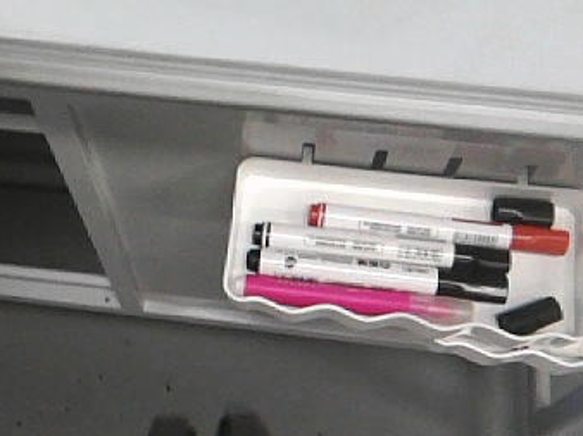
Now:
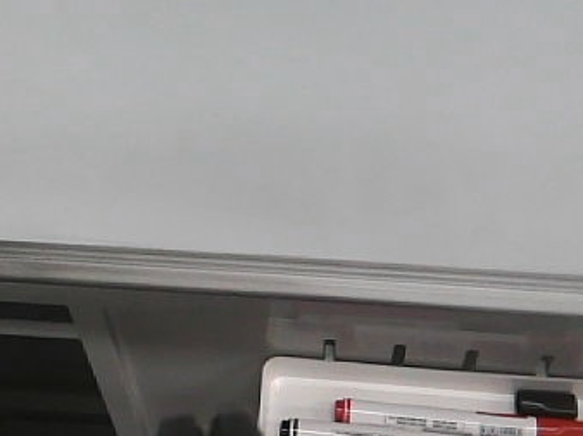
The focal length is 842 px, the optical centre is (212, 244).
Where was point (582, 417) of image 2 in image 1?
[557, 226]
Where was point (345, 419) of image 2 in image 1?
[319, 223]
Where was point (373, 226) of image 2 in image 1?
[369, 32]
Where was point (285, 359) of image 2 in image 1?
[261, 160]
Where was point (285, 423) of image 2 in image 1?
[258, 226]
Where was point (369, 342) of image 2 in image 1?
[350, 146]
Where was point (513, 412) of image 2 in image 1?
[488, 220]
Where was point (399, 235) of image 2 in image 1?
[397, 43]
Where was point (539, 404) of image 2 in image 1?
[516, 211]
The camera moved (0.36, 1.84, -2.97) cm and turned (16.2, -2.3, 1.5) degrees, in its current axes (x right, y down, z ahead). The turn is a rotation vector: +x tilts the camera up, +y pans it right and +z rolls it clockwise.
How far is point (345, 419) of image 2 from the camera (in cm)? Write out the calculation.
Match in image 1: (319, 223)
Lens distortion: small
Without the rotation = (319, 223) rotated by (-16.2, 2.3, -1.5) degrees = (361, 463)
Shift in y = 463 − 419 = 44 px
Pixels from centre = 463 − 244 = 219 px
Depth = (focal length × move down − pixels from centre × move ahead) ÷ shift = (842 × 1.84 − 219 × (-2.97)) ÷ 44 = (1549.28 − (-650.43)) ÷ 44 = 2199.71 ÷ 44 = 50.0 cm
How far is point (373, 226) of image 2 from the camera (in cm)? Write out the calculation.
Match in image 1: (369, 32)
Lens distortion: small
Without the rotation = (369, 32) rotated by (-16.2, 2.3, -1.5) degrees = (397, 269)
Shift in y = 269 − 226 = 43 px
Pixels from centre = 269 − 244 = 25 px
Depth = (focal length × move down − pixels from centre × move ahead) ÷ shift = (842 × 1.84 − 25 × (-2.97)) ÷ 43 = (1549.28 − (-74.25)) ÷ 43 = 1623.53 ÷ 43 = 37.8 cm
